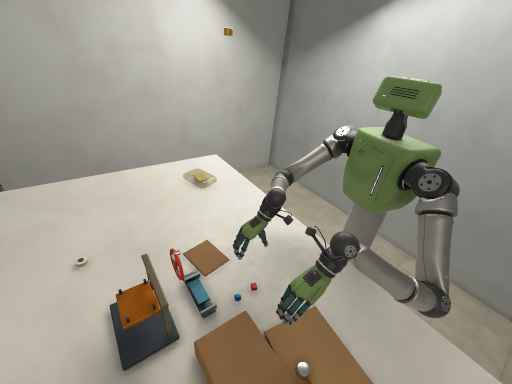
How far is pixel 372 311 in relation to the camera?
2.859ft

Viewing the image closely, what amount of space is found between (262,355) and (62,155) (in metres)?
2.41

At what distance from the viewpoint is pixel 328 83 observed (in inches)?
99.20

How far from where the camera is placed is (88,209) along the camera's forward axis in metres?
1.20

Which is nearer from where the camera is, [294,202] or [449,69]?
[449,69]

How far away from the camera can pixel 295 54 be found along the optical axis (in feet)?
9.12

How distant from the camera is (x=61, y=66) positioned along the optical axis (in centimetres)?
181.8

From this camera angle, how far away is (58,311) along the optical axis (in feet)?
2.51

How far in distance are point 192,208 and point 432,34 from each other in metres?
2.13

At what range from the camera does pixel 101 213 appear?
118.8 centimetres

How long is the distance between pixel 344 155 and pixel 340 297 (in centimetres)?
196.6

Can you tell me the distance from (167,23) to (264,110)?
146.5cm

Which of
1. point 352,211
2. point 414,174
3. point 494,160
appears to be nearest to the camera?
point 414,174

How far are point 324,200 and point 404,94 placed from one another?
226.8cm

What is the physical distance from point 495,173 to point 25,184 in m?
3.72

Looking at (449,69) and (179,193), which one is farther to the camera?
(449,69)

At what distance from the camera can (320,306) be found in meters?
0.87

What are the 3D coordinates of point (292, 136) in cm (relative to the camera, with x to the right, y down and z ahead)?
(49.4, -75.1, 315.3)

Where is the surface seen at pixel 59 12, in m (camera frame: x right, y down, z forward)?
(-1.415, -1.293, 1.678)

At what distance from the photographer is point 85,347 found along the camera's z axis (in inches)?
27.00

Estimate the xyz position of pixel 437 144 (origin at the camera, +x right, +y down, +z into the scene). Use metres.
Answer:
(1.453, -0.380, 1.866)

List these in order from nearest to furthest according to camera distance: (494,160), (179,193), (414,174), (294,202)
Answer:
1. (414,174)
2. (179,193)
3. (494,160)
4. (294,202)

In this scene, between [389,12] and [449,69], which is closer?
[449,69]
